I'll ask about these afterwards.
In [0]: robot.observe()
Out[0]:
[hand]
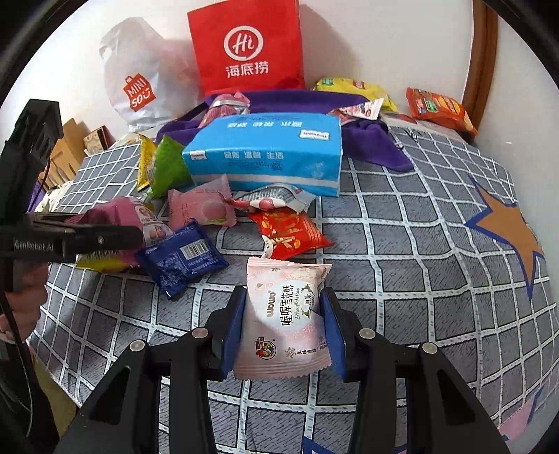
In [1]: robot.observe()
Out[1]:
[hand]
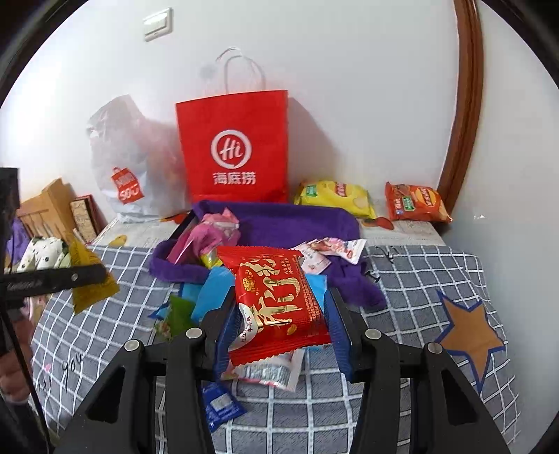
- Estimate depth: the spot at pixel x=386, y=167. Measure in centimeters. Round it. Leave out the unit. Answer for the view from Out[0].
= 24
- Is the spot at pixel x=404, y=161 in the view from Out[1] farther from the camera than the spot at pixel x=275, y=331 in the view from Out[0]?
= Yep.
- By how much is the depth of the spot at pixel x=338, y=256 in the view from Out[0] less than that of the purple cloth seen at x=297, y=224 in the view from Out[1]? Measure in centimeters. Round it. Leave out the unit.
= 28
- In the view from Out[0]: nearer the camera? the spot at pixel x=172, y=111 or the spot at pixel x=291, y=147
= spot at pixel x=291, y=147
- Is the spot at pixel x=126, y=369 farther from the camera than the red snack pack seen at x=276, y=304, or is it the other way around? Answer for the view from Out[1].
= red snack pack seen at x=276, y=304
